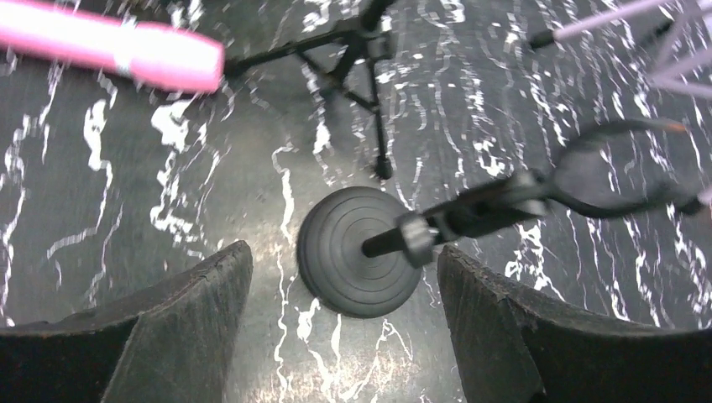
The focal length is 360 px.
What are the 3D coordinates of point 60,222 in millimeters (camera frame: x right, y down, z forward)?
(-201, 12, 250)

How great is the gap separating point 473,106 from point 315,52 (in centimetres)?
18.2

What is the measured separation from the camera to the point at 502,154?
399 mm

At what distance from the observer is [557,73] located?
46.4cm

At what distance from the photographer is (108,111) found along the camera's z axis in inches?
10.90

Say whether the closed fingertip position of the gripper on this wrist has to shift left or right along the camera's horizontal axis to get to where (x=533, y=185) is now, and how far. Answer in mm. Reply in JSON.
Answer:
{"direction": "right", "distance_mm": 74}

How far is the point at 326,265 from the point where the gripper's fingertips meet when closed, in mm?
141

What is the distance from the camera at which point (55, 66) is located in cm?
27.2

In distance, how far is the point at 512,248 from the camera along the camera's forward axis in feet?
1.23

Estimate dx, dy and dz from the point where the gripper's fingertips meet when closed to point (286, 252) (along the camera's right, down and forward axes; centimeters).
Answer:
(-4.9, 2.1, 14.8)

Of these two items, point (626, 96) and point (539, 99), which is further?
point (626, 96)

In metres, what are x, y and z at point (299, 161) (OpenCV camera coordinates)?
(-0.044, -0.038, 0.319)

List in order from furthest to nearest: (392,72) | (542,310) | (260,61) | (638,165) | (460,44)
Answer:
(638,165), (460,44), (392,72), (260,61), (542,310)

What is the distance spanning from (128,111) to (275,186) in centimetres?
12.8

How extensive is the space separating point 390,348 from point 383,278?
0.202 feet

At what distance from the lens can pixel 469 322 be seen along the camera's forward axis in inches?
4.24

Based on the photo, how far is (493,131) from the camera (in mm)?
403

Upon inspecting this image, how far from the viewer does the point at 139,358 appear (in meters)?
0.07

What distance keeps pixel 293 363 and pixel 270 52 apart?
0.25m

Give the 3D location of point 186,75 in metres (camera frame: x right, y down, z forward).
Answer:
(-0.121, -0.097, 0.268)

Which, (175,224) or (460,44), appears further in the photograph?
(460,44)

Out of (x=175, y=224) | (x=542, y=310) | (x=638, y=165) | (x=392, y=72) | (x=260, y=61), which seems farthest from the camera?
(x=638, y=165)

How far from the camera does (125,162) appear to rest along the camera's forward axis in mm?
272

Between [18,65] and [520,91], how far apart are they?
481mm

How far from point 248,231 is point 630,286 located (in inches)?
17.06

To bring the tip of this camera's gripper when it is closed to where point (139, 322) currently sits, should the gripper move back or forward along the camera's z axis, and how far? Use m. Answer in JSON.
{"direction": "back", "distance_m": 0.080}

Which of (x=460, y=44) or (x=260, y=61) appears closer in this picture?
(x=260, y=61)
